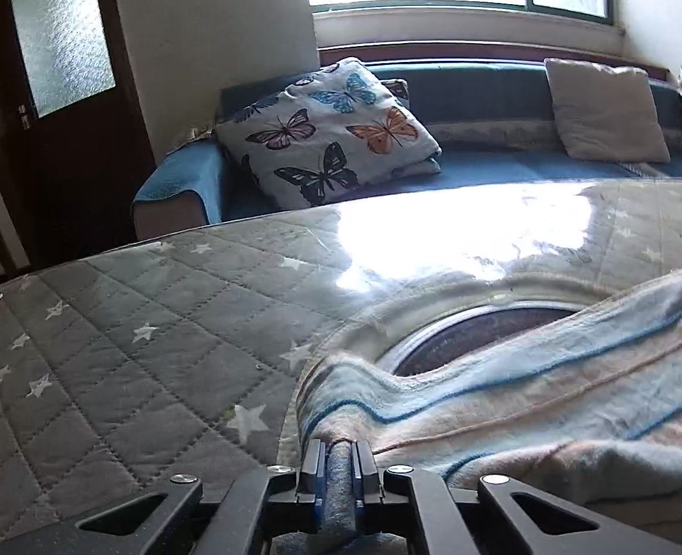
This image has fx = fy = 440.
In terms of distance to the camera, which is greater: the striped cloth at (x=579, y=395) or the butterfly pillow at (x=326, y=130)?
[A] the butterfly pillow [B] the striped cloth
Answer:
A
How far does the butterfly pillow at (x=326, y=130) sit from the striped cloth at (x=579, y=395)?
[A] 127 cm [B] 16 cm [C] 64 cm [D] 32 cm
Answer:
A
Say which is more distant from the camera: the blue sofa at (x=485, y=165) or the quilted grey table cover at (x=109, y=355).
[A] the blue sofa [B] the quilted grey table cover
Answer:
A
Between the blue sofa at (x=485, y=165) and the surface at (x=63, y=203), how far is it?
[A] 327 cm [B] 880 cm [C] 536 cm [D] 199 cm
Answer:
D
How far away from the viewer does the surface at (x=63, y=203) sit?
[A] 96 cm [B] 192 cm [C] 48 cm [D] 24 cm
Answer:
B
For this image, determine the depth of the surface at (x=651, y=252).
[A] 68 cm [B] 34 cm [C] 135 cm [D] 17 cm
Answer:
B
